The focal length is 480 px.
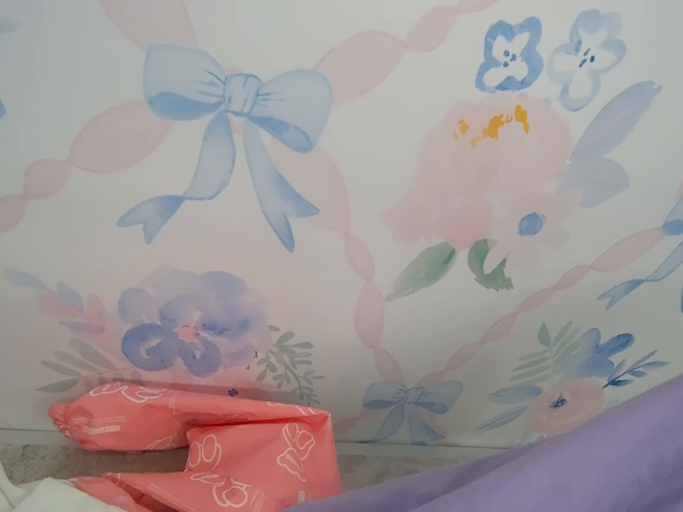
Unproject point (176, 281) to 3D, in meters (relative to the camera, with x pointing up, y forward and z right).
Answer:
(-0.026, 0.459, -0.159)

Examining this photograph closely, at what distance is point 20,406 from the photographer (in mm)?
490

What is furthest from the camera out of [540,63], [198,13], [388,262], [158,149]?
[388,262]

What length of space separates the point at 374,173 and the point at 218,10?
0.17 metres

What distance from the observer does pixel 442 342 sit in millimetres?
584

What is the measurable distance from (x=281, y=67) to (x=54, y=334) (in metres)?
0.32

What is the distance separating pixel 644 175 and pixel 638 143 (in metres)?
0.04

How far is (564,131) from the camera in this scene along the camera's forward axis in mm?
470

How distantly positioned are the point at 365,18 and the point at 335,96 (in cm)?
5.6

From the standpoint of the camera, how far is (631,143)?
1.618 ft

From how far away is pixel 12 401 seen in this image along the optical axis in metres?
0.48

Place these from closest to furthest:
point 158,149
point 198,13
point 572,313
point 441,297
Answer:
1. point 198,13
2. point 158,149
3. point 441,297
4. point 572,313

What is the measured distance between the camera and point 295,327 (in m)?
0.52

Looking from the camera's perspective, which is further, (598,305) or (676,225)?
(598,305)

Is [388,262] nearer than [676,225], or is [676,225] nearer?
[388,262]

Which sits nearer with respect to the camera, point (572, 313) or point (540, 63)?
point (540, 63)

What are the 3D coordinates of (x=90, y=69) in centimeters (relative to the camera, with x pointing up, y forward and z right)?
(12.2, 35.9, -18.0)

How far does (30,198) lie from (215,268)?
0.514ft

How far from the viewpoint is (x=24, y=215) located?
0.40 metres

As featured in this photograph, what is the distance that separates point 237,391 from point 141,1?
0.37m

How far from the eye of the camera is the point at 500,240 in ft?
1.71

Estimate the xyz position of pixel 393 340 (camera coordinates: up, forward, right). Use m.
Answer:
(-0.098, 0.563, 0.062)

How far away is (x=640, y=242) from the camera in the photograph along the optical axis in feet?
1.85
